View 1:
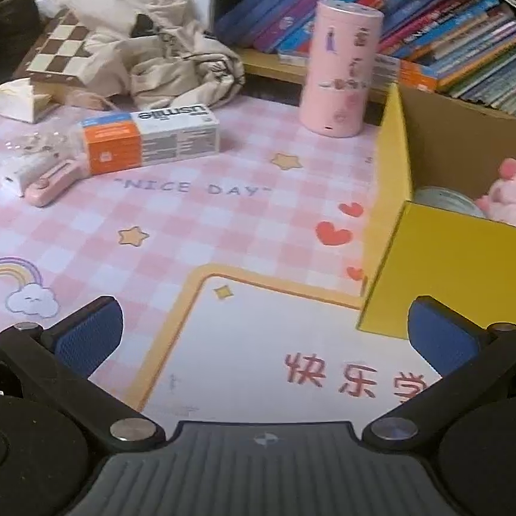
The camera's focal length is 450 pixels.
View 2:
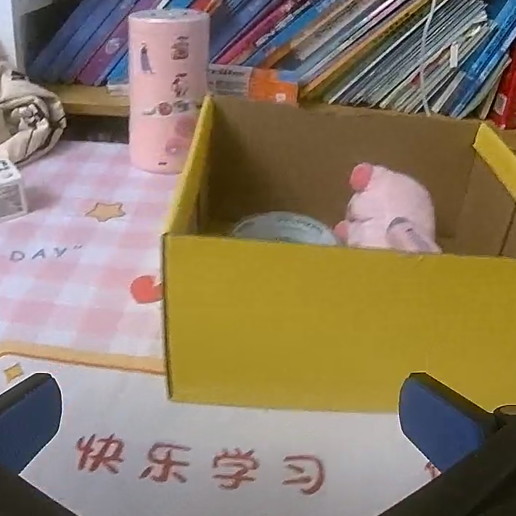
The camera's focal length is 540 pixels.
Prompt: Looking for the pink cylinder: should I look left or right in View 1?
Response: Right.

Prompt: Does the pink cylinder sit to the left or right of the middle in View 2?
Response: Left.

